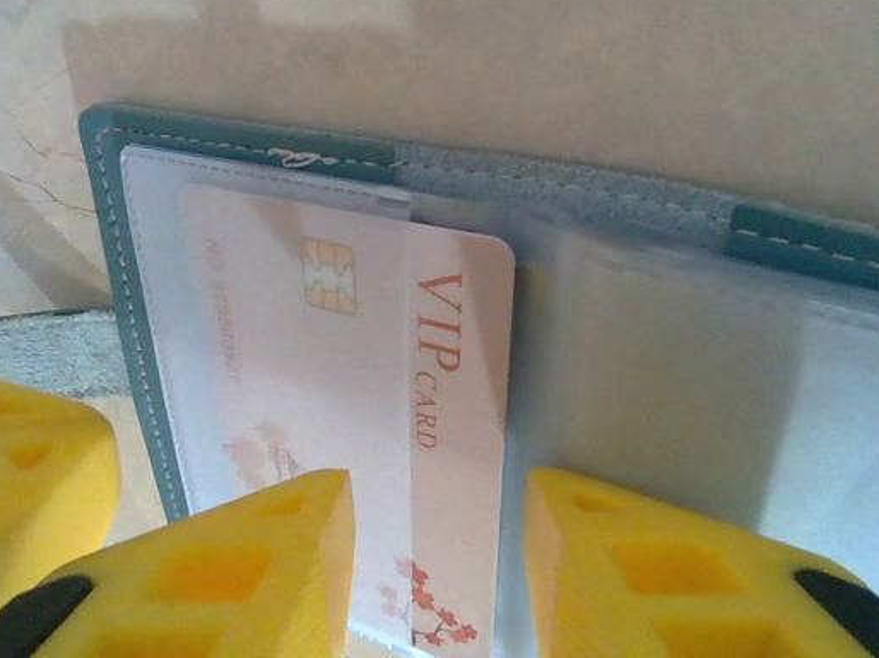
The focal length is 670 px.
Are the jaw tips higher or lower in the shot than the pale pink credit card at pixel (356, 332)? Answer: lower
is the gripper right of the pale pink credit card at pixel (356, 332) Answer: yes
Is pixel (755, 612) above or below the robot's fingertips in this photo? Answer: below
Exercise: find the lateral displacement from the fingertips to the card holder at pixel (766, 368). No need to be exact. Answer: right by 4cm
